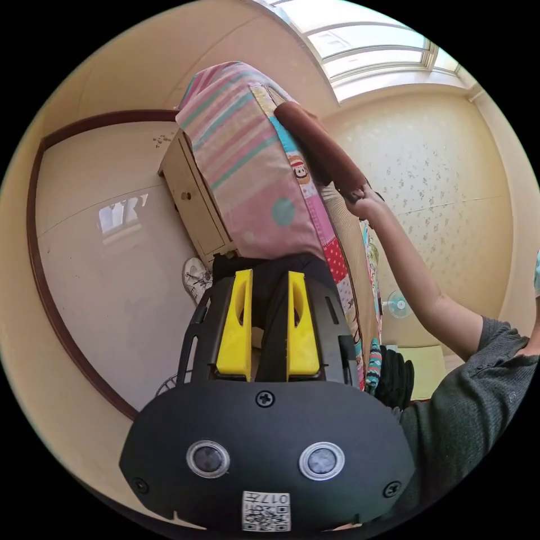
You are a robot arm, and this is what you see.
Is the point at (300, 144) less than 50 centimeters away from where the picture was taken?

Yes

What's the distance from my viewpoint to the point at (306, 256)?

38.6 centimeters

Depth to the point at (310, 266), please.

36.7 centimeters

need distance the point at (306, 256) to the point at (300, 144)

29.4 centimeters

